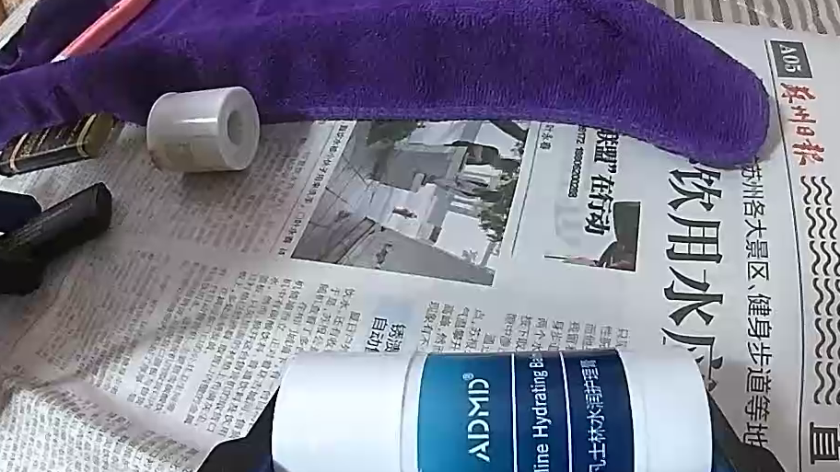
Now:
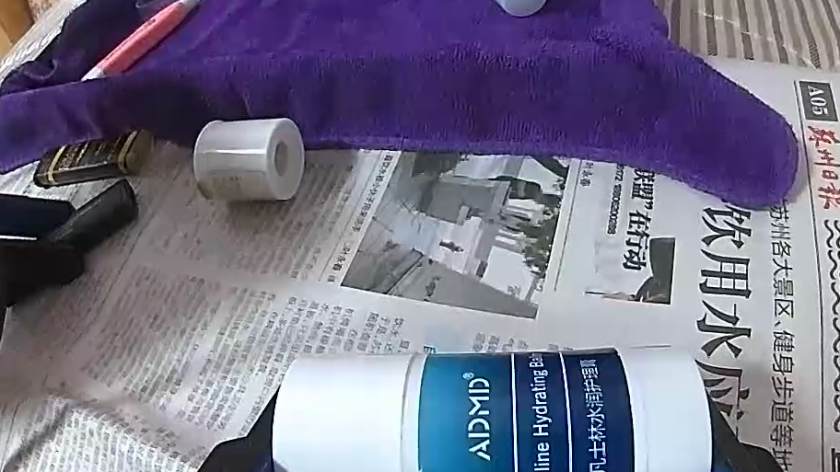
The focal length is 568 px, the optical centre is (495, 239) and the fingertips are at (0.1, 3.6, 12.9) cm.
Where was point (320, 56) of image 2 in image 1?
[274, 23]
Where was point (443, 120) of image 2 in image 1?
[399, 87]
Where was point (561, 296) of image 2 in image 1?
[519, 261]
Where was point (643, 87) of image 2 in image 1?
[605, 43]
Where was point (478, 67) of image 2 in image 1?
[430, 26]
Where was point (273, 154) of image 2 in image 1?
[226, 122]
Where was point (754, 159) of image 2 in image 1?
[724, 116]
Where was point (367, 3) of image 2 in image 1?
out of view
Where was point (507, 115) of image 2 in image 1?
[464, 78]
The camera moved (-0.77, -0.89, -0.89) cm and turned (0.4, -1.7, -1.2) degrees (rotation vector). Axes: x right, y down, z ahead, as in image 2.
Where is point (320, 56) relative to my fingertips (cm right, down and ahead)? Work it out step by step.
Same point in image 1: (274, 23)
Lens distortion: too large to triangulate
Depth by eye ≈ 17.6 cm
Right of the camera ≈ -5.8 cm
Down from the camera ≈ -6.1 cm
From the fingertips = (right, down, depth) - fingertips = (-5.8, -6.1, 17.6) - (0.1, 3.6, 12.9) = (-5.9, -9.7, 4.7) cm
Between the fingers? no
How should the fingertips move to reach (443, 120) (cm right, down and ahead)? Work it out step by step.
Same point in image 1: (399, 87)
Lens distortion: too large to triangulate
Depth by eye ≈ 18.3 cm
Right of the camera = (x - centre x) · depth / focal length = (443 - 495) · 18.3 / 568 = -1.7 cm
Down from the camera = (y - centre y) · depth / focal length = (120 - 239) · 18.3 / 568 = -3.8 cm
From the fingertips = (right, down, depth) - fingertips = (-1.7, -3.8, 18.3) - (0.1, 3.6, 12.9) = (-1.8, -7.4, 5.4) cm
Between the fingers? no
